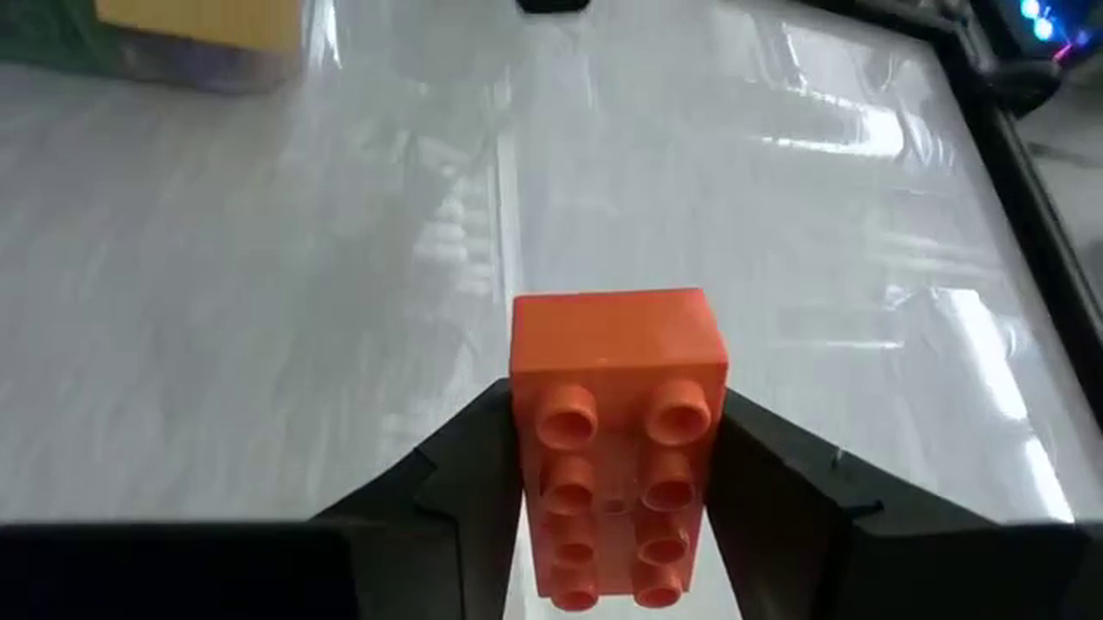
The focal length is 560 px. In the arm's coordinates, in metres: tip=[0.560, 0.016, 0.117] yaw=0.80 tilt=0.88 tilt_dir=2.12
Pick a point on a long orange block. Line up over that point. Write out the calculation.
Long orange block: at (616, 414)
Spot straight below the gripper: (606, 405)
Error right in the picture ≈ -0.006 m
Error up in the picture ≈ -0.008 m
Picture right, in the arm's axes = (cos(yaw), sin(yaw)) = (cos(0.80), sin(0.80)) = (0.697, 0.717)
Picture up, in the arm's axes = (-sin(yaw), cos(yaw)) = (-0.717, 0.697)
Move = error right · picture right + error up · picture up = -0.006 · (0.697, 0.717) + (-0.008) · (-0.717, 0.697) = (0.002, -0.010) m
Target = tip + move = (0.560, 0.016) + (0.002, -0.010) = (0.562, 0.006) m
Length of the move = √(0.002² + (-0.010)²) = 0.010 m
Lined up before the move (within 0.02 m)? 0.010 < 0.02, so yes
